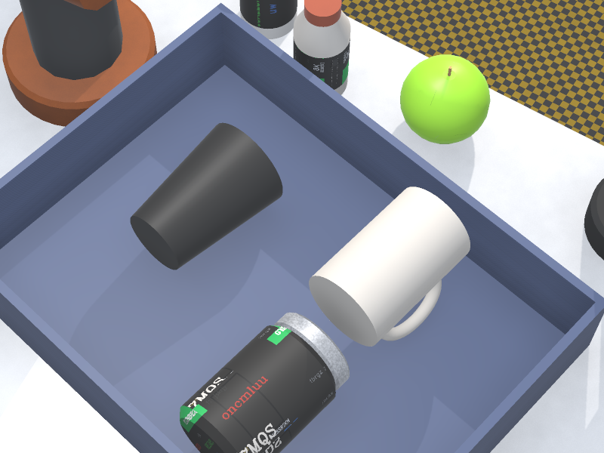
Prompt: If I'm looking through this camera, how far away is the cup @ (207, 197) (inches)? Digits only.
Response: 39.9

Prompt: Determine whether the bottle @ (323, 41) is positioned at a distance of less than 30 in from the camera. Reply YES or NO.
Response: NO

Prompt: farther from camera: the mug @ (392, 269) or point (371, 21)?
Response: point (371, 21)

